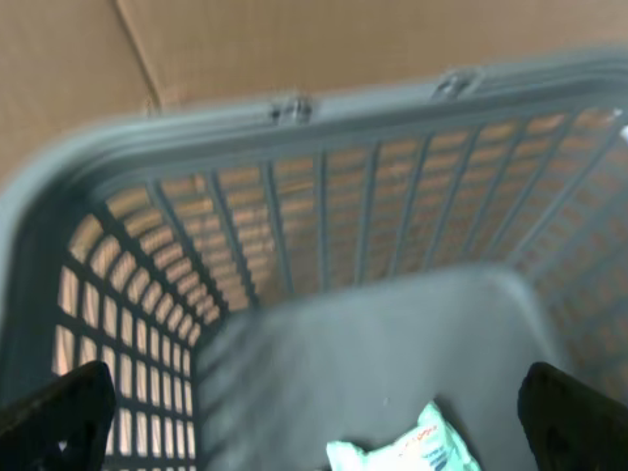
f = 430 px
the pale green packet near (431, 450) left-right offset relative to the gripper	Right 9.5 centimeters.
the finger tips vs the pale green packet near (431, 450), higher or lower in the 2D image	Higher.
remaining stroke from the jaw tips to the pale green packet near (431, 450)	16.4 centimeters.
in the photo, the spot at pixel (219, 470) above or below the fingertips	Below.
